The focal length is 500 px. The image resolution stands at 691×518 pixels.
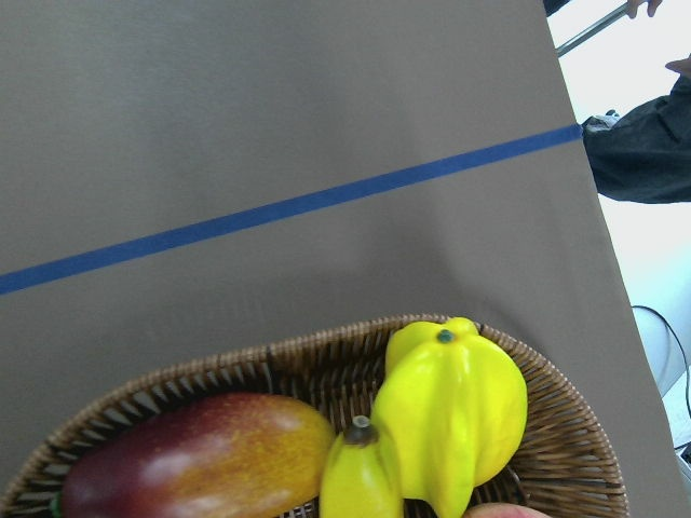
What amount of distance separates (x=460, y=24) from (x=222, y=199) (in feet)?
0.579

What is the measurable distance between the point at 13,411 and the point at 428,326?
8.29 inches

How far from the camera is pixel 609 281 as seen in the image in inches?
12.00

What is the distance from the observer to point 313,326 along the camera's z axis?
0.902ft

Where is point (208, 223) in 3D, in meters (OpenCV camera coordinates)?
(-0.074, -0.018, 0.270)

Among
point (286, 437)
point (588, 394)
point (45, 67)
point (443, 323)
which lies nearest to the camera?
point (286, 437)

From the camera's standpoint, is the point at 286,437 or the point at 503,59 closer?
the point at 286,437

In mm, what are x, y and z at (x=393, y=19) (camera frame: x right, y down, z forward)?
(28, -140, 294)

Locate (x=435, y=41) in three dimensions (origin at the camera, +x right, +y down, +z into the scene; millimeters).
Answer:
(53, -129, 297)

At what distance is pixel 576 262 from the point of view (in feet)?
0.991

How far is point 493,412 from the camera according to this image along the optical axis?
0.212 metres

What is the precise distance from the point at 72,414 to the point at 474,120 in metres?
0.273

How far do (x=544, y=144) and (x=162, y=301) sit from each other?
24.0 centimetres

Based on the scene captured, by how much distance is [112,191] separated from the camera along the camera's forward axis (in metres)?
0.264

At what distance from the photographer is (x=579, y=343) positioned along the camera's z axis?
0.981ft

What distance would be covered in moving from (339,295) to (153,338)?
0.331 feet

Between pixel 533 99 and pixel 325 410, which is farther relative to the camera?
pixel 533 99

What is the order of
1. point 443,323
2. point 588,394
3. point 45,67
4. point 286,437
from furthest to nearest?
1. point 588,394
2. point 45,67
3. point 443,323
4. point 286,437

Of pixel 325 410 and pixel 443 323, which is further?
pixel 325 410

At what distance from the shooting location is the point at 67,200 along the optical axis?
260 mm

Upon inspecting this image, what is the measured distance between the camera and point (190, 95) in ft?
0.896

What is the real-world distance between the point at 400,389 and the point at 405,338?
0.029 m

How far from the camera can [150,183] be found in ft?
0.876
